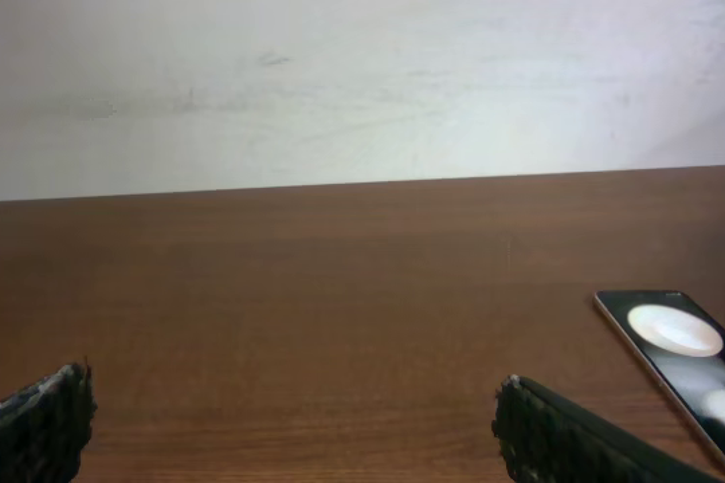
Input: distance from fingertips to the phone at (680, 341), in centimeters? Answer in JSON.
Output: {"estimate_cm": 36.1}
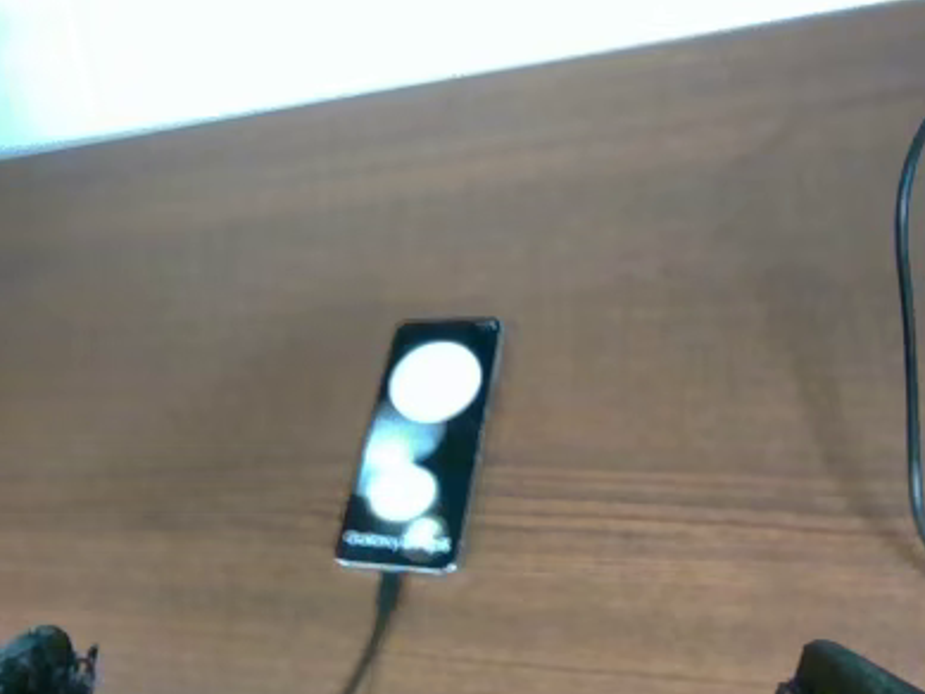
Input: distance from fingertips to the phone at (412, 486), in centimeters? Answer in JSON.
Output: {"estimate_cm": 33.6}
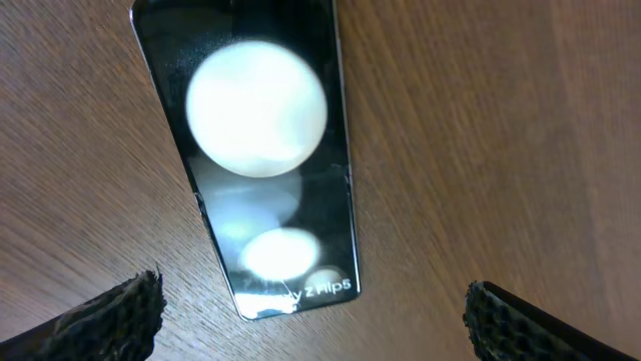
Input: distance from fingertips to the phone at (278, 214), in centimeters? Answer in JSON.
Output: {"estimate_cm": 6.8}
